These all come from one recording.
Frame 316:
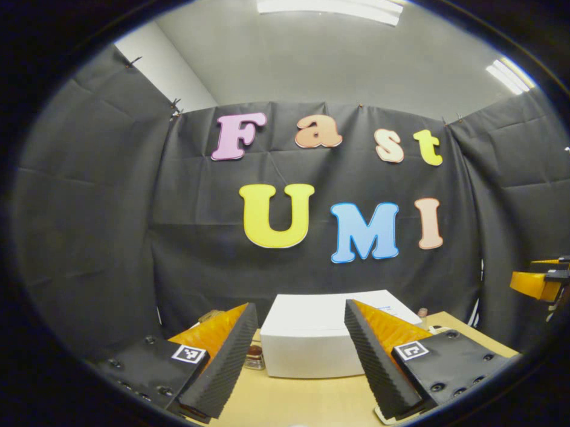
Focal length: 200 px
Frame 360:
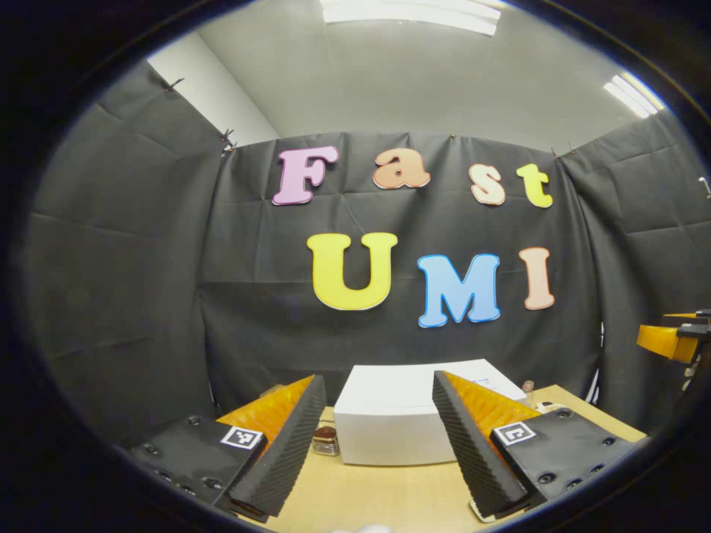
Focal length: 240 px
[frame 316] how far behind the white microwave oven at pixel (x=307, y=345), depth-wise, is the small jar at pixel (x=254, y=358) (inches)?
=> Approx. 3.0 inches.
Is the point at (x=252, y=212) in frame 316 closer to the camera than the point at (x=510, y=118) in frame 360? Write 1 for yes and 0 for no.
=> 1
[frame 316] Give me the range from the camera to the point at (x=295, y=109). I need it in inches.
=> Approx. 40.5 inches.
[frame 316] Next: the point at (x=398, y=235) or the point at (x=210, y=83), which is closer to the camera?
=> The point at (x=398, y=235).
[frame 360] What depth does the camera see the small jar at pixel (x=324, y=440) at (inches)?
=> Approx. 18.6 inches.
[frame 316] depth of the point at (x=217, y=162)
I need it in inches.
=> Approx. 37.4 inches.
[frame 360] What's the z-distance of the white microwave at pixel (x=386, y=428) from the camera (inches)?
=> Approx. 15.3 inches.
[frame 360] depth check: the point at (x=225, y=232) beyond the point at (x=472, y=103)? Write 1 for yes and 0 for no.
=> 0
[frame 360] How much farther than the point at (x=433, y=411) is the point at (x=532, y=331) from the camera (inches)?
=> Approx. 15.7 inches.
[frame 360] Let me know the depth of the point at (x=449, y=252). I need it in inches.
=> Approx. 35.7 inches.
